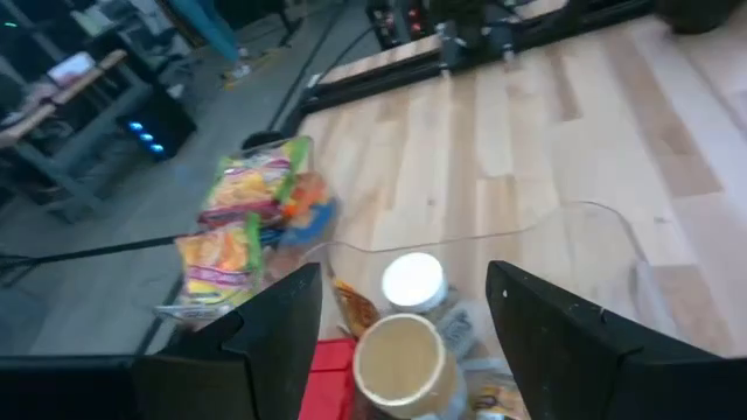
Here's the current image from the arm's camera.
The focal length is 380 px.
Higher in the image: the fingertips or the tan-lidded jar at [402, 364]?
the fingertips

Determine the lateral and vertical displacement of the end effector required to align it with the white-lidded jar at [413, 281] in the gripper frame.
1.7cm to the right, then 8.4cm down

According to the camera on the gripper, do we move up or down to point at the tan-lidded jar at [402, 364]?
down

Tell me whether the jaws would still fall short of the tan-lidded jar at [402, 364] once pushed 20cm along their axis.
no

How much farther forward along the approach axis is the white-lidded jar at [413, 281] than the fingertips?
14.3cm

